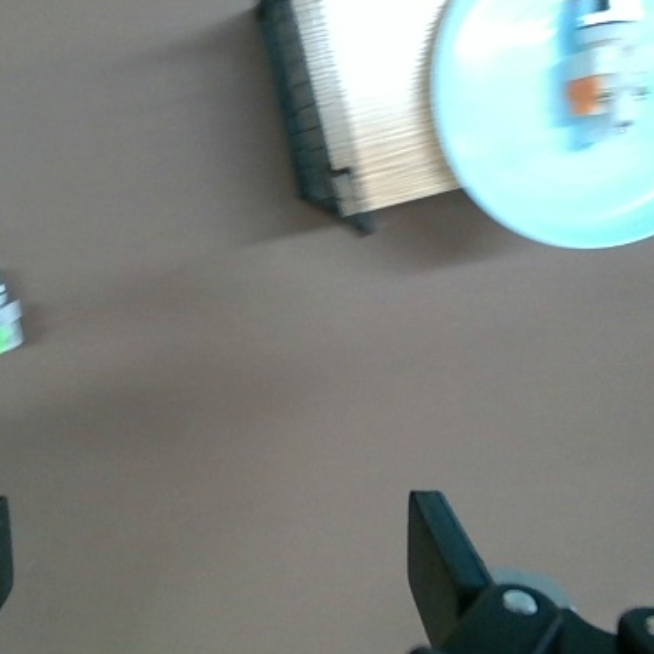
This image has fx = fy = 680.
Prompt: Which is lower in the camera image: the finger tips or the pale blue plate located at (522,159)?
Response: The finger tips are lower in the camera image.

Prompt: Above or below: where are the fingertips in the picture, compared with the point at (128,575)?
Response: In the picture, the fingertips are above the point at (128,575).

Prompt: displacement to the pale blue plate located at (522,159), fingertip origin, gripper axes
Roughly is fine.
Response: Approximately 0.16 meters to the right, 0.10 meters up and 0.23 meters forward.

